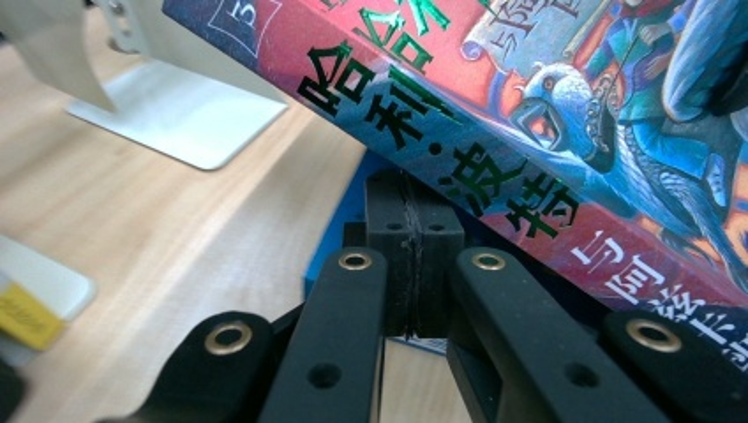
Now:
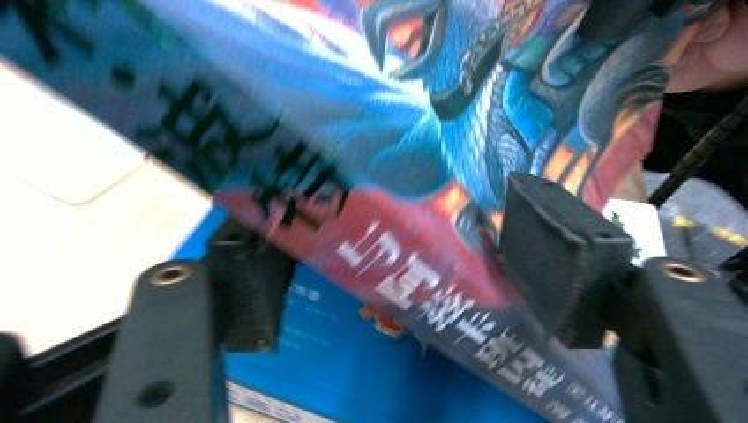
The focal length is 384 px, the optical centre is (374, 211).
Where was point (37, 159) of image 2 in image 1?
[164, 130]
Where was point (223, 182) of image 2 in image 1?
moved
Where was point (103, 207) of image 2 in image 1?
[234, 172]
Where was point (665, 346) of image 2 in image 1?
on the gripper
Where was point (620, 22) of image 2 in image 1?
moved
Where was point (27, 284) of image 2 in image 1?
[189, 242]
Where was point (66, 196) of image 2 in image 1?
[199, 163]
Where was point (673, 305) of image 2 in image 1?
on the gripper
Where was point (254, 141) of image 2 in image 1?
moved
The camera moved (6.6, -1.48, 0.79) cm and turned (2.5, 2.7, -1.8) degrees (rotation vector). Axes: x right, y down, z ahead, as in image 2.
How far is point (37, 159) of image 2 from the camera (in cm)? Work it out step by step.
Match in image 1: (164, 130)
Lens distortion: small
Without the rotation = (164, 130) rotated by (-2.5, -2.7, 1.8) degrees = (144, 138)
Parallax in x = 144 - 37 = 107 px
Pixels from centre = 144 - 374 = -230 px
Depth = (focal length × move right - pixels from centre × move ahead) / parallax = (384 × 6.6 - (-230) × 0.79) / 107 = (2534.4 - (-181.7)) / 107 = 2716.1 / 107 = 25.4 cm
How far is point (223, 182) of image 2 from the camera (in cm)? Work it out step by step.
Match in image 1: it moved, so can't triangulate
Depth by eye ≈ 8.0 cm
